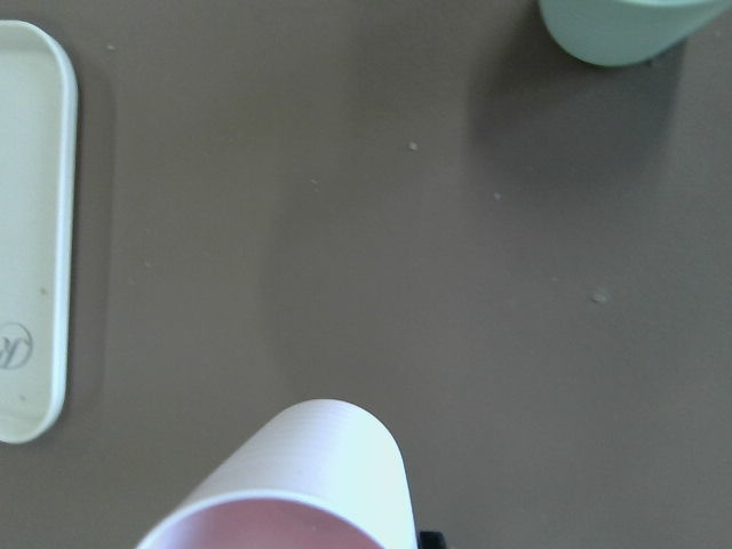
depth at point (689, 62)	202 mm
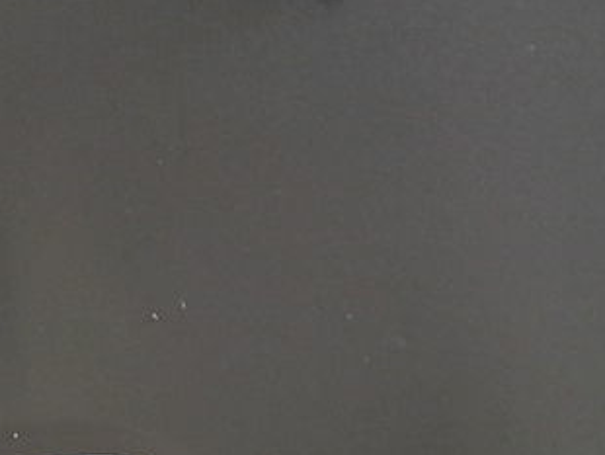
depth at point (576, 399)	239 mm
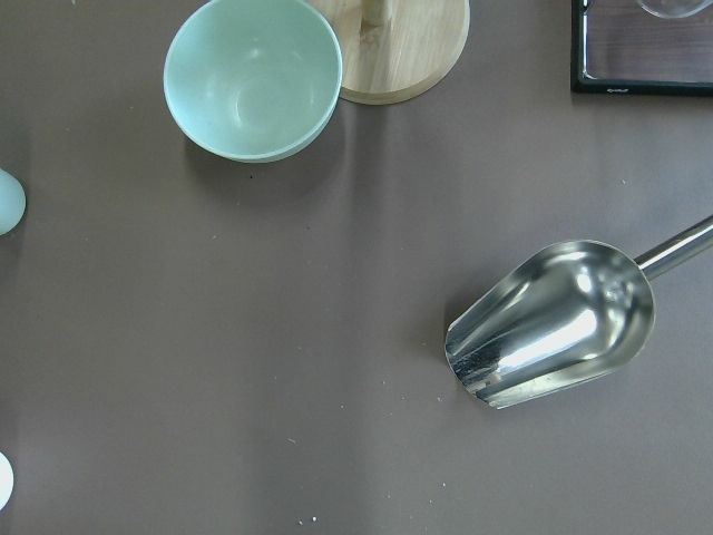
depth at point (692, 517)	374 mm
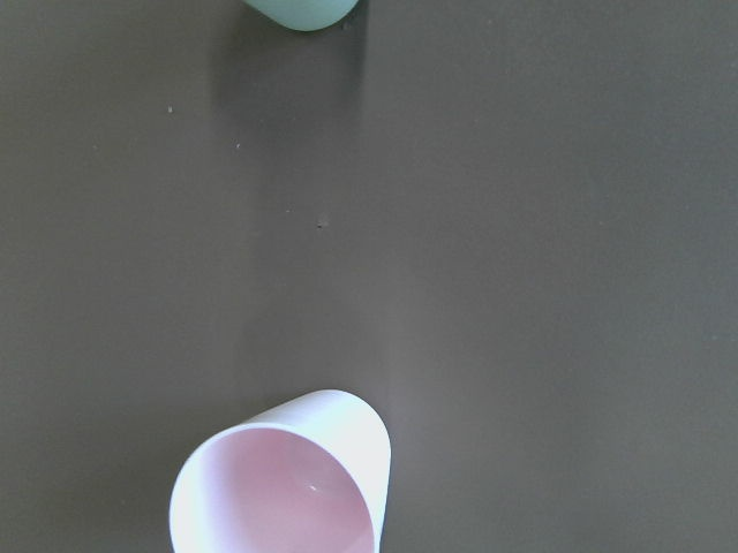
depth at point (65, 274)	293 mm
